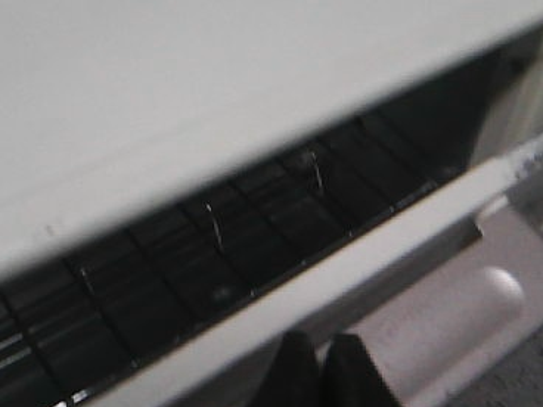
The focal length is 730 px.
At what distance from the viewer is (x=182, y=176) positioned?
136mm

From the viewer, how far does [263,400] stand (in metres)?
0.092

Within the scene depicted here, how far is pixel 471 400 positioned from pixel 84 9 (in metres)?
0.244

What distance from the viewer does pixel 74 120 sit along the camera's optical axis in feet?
0.472

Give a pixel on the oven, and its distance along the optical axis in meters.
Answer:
(217, 36), 0.164 meters

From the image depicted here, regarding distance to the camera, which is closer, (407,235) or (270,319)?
(270,319)

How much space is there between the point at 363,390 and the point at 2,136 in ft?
0.283

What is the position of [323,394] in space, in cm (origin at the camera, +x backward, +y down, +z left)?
(-9.4, 2.5, -0.7)

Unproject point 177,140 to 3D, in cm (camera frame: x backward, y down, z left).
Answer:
(-14.1, -1.2, 1.8)

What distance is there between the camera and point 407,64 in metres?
0.160

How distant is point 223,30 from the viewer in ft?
0.543

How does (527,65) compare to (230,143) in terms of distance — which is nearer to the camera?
(230,143)

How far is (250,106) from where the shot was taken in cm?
14.8

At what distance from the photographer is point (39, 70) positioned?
154 millimetres

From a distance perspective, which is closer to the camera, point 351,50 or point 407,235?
point 351,50

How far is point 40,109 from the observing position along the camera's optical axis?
14.6cm

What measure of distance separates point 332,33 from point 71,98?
5.9 centimetres

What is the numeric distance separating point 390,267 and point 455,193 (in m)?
0.035

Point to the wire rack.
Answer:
(143, 286)
